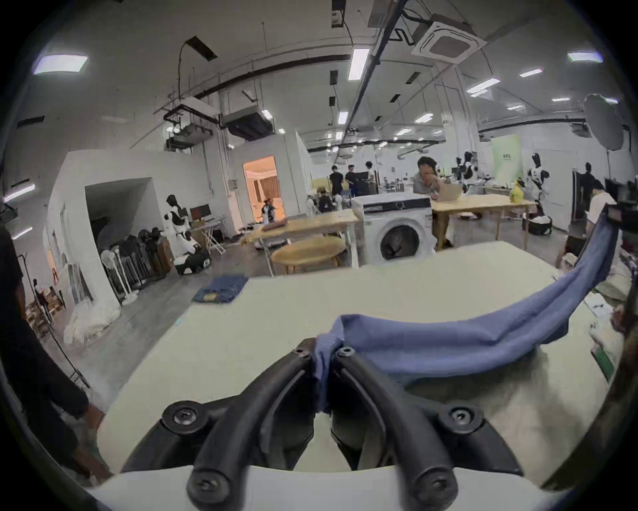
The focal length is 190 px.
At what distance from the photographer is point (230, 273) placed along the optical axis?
2788 millimetres

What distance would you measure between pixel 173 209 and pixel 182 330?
3187mm

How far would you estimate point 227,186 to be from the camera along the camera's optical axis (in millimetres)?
5244

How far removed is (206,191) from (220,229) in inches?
55.52

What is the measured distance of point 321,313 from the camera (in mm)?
676

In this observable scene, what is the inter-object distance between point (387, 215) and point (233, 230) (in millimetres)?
5390

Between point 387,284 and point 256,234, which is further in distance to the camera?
point 256,234

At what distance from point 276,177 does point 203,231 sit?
313.0 cm

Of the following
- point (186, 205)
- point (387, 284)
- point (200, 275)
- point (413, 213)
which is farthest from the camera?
point (186, 205)

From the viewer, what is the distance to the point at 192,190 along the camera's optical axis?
4.48 m

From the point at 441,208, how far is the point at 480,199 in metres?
0.92

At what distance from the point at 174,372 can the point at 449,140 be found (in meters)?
7.79

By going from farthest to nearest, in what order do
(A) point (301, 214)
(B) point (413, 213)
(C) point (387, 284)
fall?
1. (A) point (301, 214)
2. (B) point (413, 213)
3. (C) point (387, 284)

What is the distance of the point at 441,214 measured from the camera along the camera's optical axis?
1.37 metres

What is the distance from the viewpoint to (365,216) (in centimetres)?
135.3

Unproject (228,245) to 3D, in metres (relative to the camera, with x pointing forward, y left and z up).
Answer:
(4.701, 2.427, 0.298)

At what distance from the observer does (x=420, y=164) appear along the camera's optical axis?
1854 mm

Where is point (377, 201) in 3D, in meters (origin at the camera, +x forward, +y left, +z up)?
(1.364, -0.447, 0.420)

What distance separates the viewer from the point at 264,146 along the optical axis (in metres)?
5.37

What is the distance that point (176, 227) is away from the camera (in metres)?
2.82

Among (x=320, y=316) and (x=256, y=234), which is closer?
(x=320, y=316)

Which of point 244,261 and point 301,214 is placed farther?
point 301,214

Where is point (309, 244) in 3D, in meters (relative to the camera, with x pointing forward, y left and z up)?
(2.048, 0.111, 0.132)
